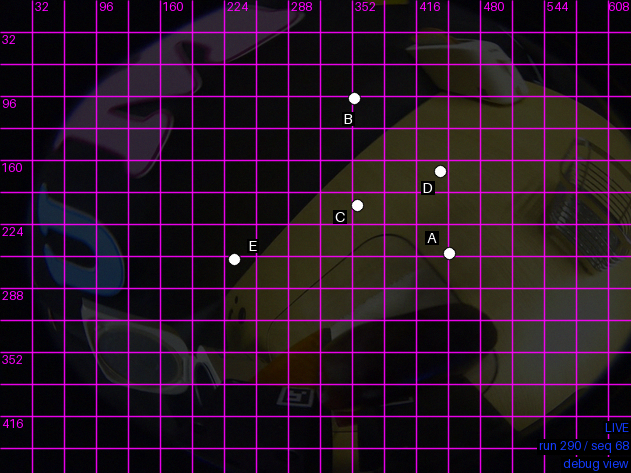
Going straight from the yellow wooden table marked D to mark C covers 16.1 centimetres.
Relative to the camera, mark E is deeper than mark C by 13.2 centimetres.
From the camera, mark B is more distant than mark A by 7.5 centimetres.
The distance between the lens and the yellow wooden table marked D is 26.7 centimetres.
